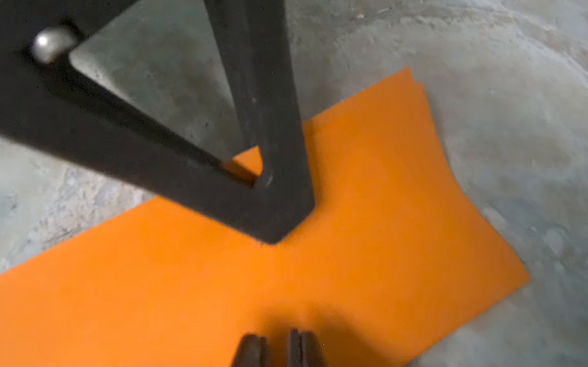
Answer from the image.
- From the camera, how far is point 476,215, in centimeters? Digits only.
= 11.9
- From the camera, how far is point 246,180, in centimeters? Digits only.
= 9.7
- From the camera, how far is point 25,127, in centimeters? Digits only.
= 6.6
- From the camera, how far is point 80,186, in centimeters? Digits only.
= 11.6
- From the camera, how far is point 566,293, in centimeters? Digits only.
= 11.3
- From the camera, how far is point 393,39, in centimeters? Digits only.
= 14.3
